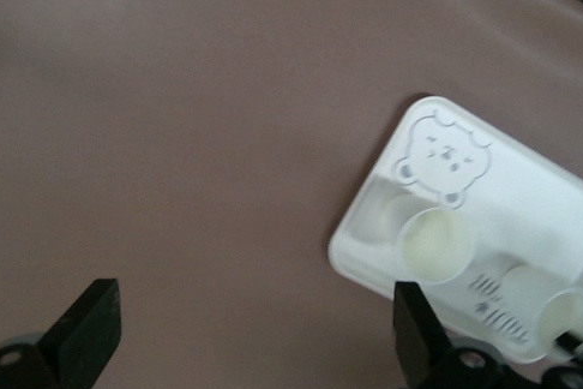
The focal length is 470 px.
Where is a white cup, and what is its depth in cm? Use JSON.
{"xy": [434, 247], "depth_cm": 48.3}
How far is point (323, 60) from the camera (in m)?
0.487
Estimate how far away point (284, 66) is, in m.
0.484
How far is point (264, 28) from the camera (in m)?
0.477
